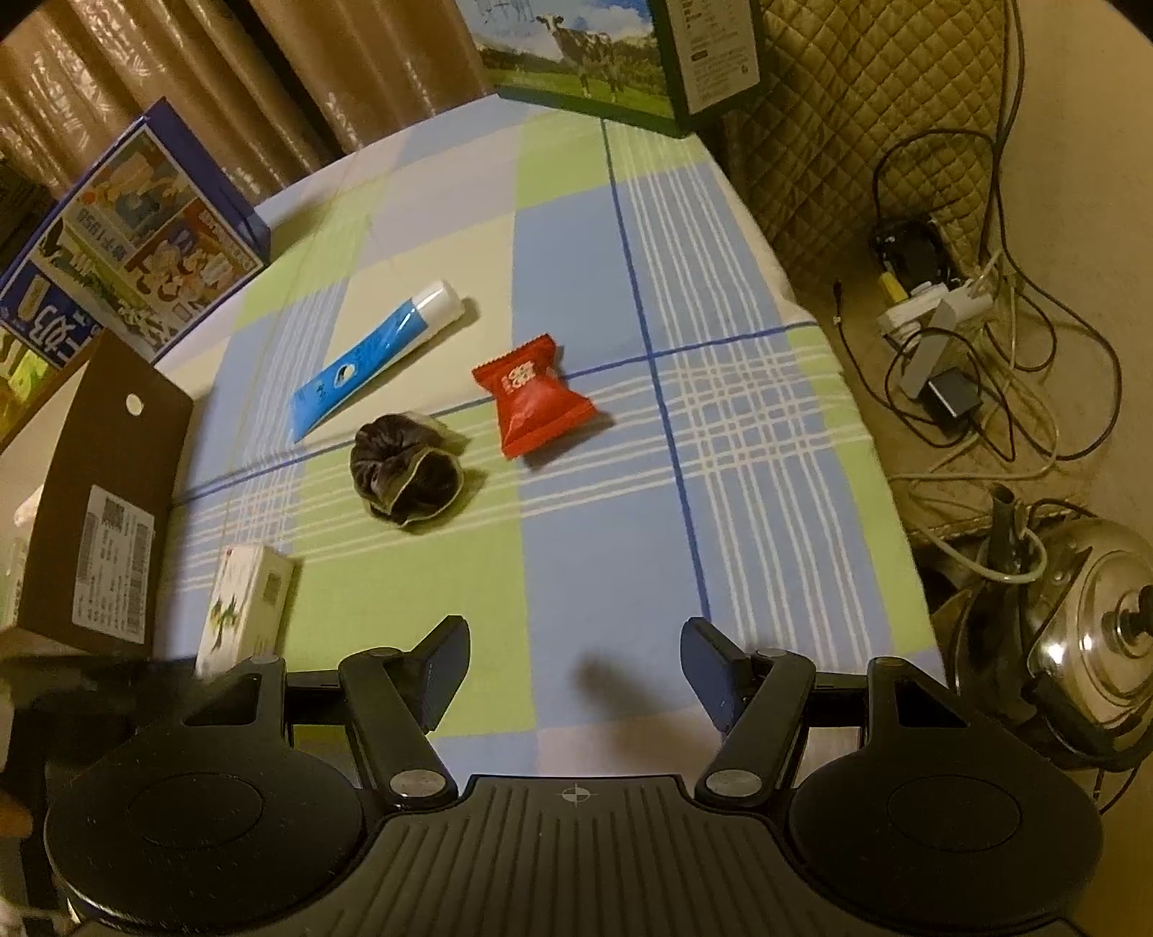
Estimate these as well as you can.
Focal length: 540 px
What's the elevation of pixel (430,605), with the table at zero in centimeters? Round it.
0 cm.
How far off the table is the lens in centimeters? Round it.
22 cm.
